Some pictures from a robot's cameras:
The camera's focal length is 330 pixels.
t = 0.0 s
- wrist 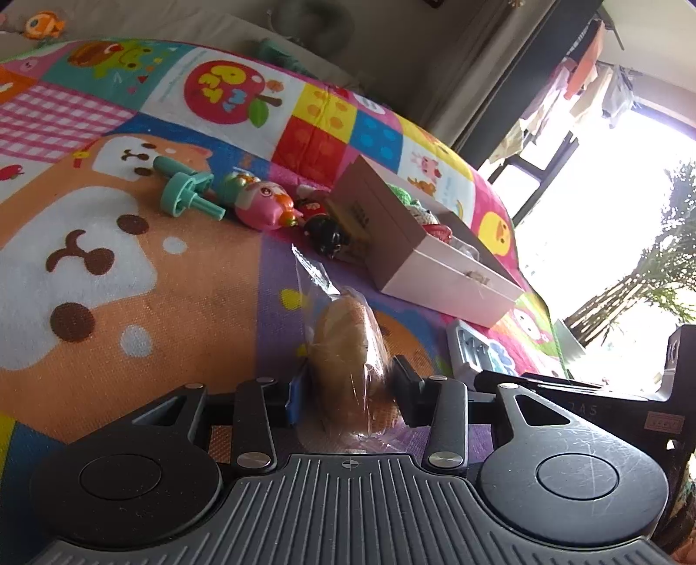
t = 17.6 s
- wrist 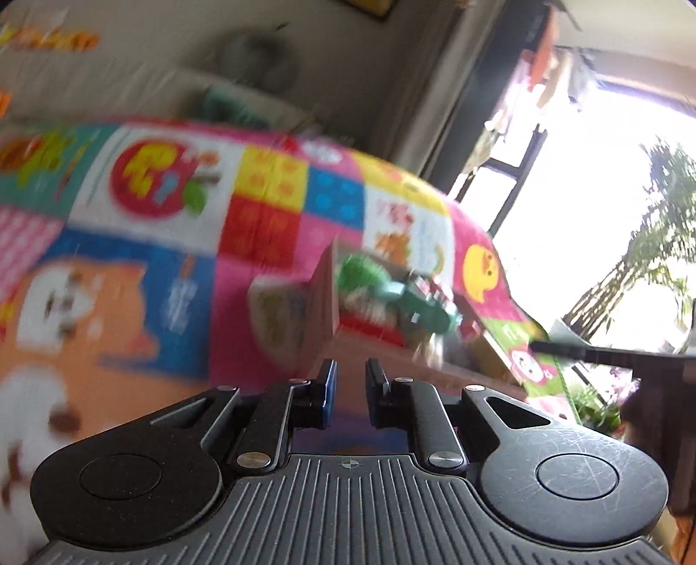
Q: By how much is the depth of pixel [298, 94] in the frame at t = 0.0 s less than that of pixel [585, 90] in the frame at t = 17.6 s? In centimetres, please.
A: 94.8
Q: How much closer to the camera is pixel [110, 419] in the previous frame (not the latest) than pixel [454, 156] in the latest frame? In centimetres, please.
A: 102.7
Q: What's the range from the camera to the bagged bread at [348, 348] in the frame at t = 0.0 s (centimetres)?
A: 12.7
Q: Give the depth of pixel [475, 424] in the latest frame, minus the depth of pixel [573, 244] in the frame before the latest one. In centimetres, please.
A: -205.8
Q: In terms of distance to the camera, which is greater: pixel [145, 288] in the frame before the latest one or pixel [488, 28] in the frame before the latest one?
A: pixel [488, 28] in the frame before the latest one
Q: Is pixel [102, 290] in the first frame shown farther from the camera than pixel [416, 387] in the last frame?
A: Yes
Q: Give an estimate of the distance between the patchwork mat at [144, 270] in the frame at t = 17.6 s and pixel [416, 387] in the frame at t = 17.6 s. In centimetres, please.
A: 28.2
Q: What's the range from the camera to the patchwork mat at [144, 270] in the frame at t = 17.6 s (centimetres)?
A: 26.9
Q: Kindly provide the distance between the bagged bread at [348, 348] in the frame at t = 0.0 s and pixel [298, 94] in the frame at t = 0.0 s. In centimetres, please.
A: 45.3
